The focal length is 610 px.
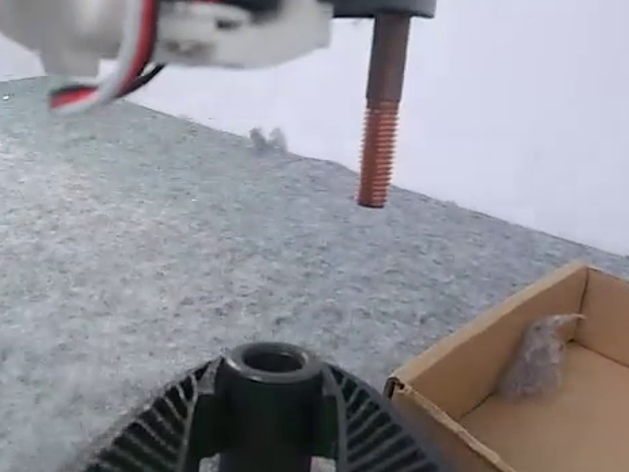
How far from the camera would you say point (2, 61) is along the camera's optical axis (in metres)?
0.730

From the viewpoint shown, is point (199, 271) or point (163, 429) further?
point (199, 271)

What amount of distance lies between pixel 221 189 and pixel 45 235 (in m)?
0.143

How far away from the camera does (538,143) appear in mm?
471

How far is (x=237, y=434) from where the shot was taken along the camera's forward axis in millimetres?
117

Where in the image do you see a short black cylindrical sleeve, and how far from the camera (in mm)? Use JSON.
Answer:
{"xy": [266, 467], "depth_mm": 117}

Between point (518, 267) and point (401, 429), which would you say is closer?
point (401, 429)

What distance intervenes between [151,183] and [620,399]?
345 mm

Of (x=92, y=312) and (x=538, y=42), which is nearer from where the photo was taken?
(x=92, y=312)

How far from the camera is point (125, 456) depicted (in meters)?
0.092

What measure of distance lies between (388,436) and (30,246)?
0.326m

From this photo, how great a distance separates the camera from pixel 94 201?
17.00 inches

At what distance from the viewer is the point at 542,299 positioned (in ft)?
1.004

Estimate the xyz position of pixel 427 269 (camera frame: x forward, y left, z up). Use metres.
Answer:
(0.400, -0.073, -0.022)

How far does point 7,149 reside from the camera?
507 millimetres

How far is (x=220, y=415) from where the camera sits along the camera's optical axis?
116 mm

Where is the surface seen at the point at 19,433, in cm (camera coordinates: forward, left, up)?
(23.4, 11.4, -7.7)
